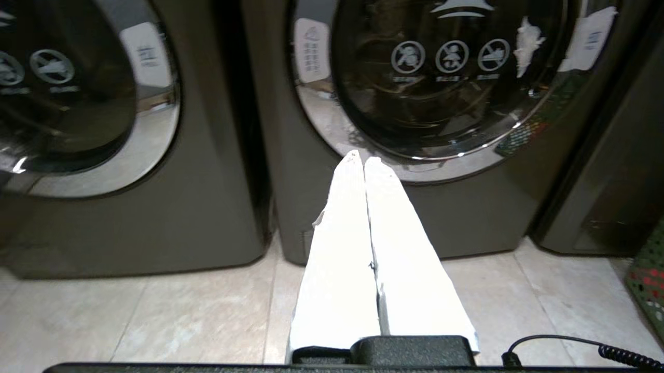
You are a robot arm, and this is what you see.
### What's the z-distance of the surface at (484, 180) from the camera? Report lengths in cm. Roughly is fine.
Approx. 74 cm.

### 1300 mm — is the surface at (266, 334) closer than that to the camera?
Yes.

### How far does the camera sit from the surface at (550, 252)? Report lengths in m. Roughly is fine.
Approx. 0.94 m.

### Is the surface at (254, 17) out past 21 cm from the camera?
Yes.

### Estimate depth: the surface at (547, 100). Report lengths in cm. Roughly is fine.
Approx. 63 cm.

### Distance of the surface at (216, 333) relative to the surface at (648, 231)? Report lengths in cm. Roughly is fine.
Approx. 110 cm.

